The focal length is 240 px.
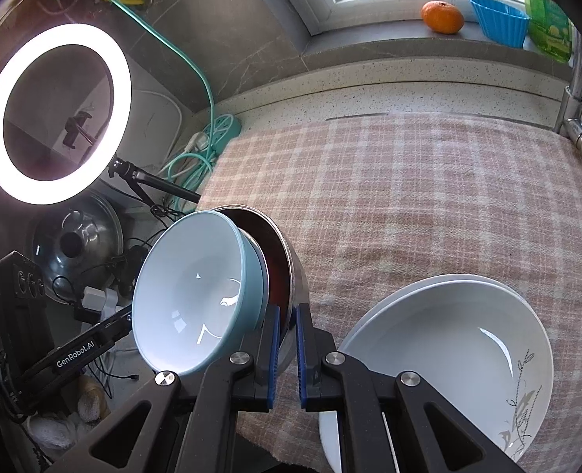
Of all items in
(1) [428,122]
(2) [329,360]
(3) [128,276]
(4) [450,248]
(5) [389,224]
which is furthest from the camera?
(3) [128,276]

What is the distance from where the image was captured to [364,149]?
28.0 centimetres

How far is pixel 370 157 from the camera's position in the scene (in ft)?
0.886

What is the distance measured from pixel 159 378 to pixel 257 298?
0.066 metres

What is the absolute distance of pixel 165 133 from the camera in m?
0.514

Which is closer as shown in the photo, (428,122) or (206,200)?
(428,122)

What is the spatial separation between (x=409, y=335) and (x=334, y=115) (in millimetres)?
361

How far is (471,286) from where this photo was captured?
5.03 inches

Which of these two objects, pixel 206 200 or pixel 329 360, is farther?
pixel 206 200

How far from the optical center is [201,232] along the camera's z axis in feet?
0.511

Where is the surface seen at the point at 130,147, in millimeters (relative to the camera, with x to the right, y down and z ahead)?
(-366, -209, 443)

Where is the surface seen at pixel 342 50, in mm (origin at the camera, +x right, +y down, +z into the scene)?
(92, -332, 330)

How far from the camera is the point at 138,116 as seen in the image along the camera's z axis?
443 mm

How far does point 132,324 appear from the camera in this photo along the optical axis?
0.453 feet

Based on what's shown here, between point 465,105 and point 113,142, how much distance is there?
55.5 centimetres

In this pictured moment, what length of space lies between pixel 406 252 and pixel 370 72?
0.340m

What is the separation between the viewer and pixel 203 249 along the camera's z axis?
0.528 feet

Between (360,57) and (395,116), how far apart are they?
16.6cm

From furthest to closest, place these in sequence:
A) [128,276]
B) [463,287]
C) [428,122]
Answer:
[128,276] → [428,122] → [463,287]

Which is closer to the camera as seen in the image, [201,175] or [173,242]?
[173,242]

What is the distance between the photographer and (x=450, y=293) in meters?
0.138

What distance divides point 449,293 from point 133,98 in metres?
0.669

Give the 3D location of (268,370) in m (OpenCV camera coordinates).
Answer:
(-0.007, 0.045, 0.072)
